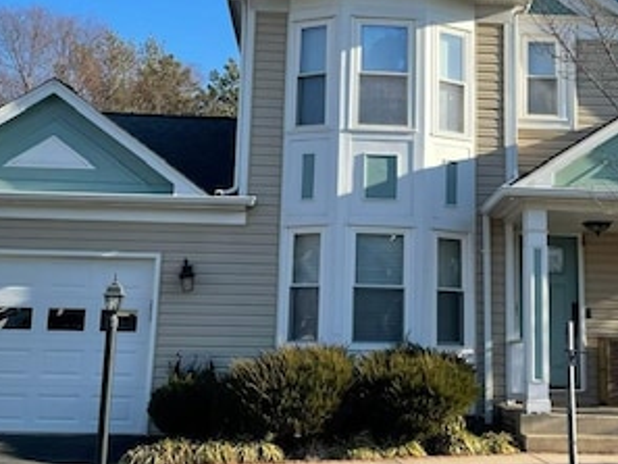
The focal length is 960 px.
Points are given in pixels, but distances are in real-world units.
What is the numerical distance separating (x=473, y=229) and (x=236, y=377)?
405 cm

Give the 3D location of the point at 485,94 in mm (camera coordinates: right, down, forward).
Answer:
(2511, -1946, 13354)

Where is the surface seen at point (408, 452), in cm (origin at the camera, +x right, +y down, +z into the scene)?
(112, 243, 1089)

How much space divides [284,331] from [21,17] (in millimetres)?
26405

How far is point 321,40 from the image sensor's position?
516 inches

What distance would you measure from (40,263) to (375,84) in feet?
16.4

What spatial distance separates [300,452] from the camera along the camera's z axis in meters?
10.7

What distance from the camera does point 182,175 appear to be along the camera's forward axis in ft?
42.2

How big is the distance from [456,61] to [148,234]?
4821 mm

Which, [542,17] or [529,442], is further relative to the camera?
[542,17]

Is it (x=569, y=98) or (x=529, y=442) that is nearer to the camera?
(x=529, y=442)

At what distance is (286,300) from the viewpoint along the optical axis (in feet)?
41.8

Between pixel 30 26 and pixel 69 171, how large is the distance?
79.5 feet

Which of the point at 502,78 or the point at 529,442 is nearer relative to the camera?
the point at 529,442

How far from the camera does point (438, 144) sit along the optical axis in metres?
12.9

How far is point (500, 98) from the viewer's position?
43.8ft

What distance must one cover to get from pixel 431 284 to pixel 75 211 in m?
4.75

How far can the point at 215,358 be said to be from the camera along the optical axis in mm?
12704

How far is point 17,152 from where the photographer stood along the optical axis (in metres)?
13.0

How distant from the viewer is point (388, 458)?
1068 centimetres

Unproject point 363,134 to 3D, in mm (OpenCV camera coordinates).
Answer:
(725, -1308, 12720)
